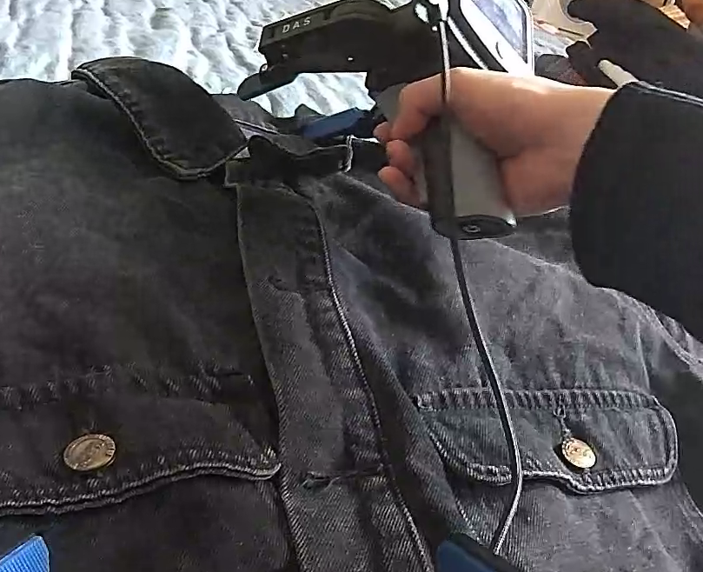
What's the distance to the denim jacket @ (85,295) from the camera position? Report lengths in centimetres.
About 25 centimetres.
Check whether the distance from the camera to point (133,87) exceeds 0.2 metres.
Yes.
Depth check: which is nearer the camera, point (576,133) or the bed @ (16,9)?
Point (576,133) is nearer the lens.
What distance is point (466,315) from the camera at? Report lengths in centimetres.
32 centimetres or so.
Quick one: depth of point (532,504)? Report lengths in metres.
0.24 metres from the camera.
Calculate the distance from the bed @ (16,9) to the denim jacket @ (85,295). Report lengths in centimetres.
It comes to 54 centimetres.
